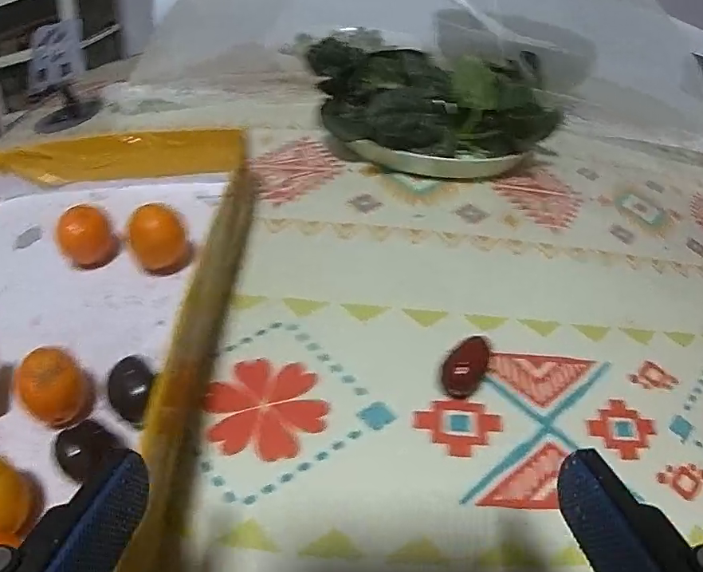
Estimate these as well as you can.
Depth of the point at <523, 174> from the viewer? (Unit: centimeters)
approximately 36.9 centimeters

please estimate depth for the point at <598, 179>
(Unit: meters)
approximately 0.376 meters

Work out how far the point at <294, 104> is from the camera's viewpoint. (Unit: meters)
approximately 0.461 meters

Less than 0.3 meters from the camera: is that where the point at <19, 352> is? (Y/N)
Y

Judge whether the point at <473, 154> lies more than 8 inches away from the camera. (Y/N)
Y

